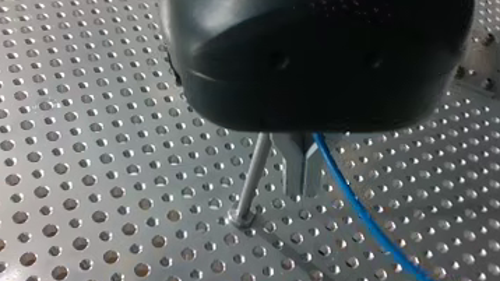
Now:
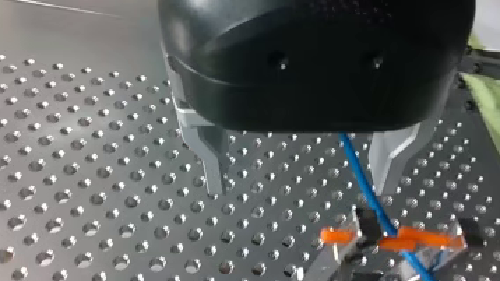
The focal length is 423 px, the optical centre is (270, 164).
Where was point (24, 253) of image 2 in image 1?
[113, 89]
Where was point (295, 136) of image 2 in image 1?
hidden
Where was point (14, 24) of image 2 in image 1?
out of view
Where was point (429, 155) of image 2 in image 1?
[462, 131]
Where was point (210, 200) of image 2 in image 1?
hidden
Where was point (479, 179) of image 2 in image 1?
out of view
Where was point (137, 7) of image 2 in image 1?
out of view
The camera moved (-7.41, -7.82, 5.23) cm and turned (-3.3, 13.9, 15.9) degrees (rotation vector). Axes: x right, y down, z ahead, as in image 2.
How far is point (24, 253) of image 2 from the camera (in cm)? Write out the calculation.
In image 1: (113, 89)
Lens distortion: small
Without the rotation = (113, 89) rotated by (3.3, -13.9, -15.9) degrees = (-41, 120)
Parallax in y = 120 - 253 = -133 px
Pixels from centre = 120 - 164 = -44 px
Depth = (focal length * move down - pixels from centre * move ahead) / parallax = (423 * (-7.82) - (-44) * 5.23) / (-133) = (-3307.86 - (-230.12)) / (-133) = -3077.74 / (-133) = 23.1 cm
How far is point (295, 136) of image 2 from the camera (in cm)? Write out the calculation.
In image 1: hidden, so can't triangulate
Depth ≈ 33.4 cm
